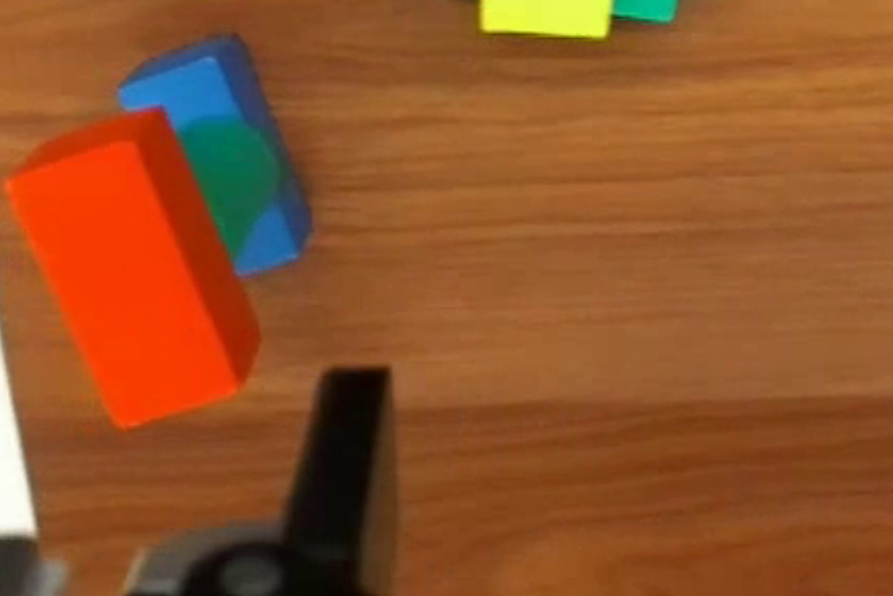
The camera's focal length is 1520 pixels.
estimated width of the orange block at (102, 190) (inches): 1.4
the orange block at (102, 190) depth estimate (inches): 12.0
